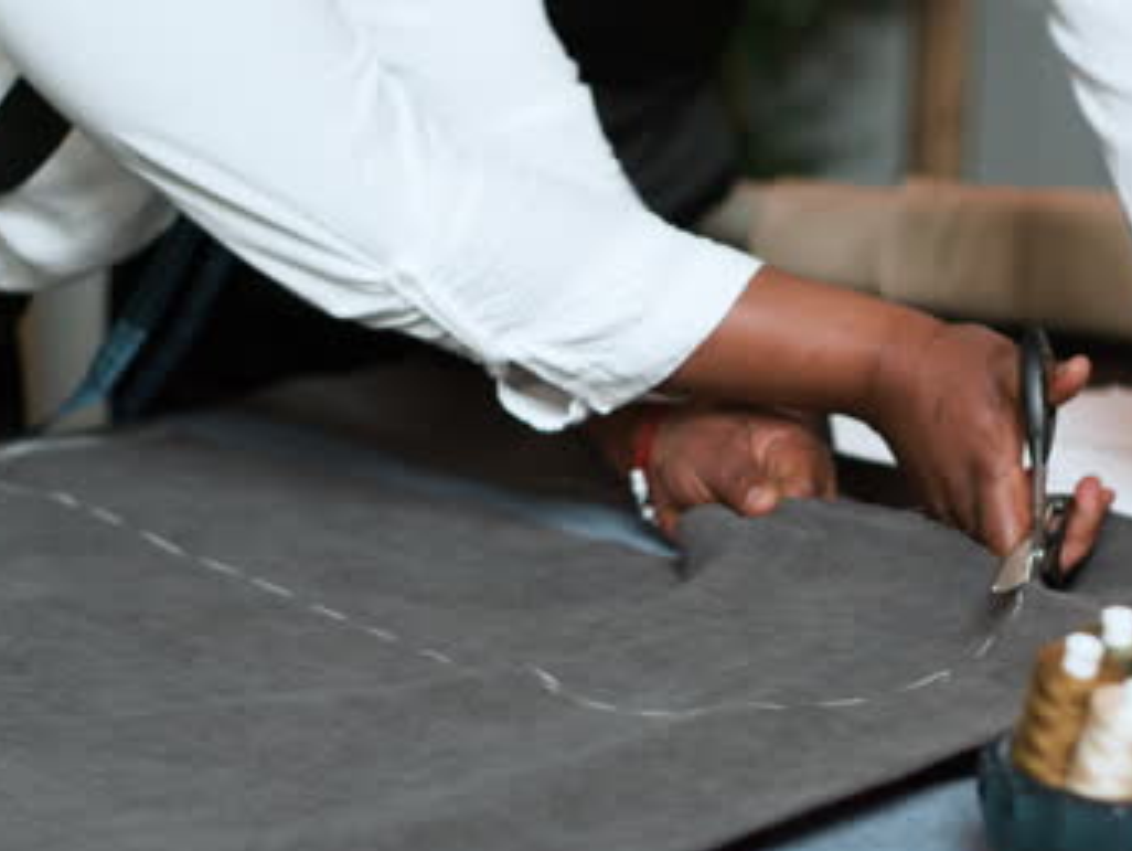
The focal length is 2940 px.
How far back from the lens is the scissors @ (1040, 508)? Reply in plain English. The scissors @ (1040, 508) sits about 1.63 m away.
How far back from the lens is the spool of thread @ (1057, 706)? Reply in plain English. The spool of thread @ (1057, 706) sits about 1.19 m away.
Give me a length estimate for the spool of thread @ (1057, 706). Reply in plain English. About 0.06 m.
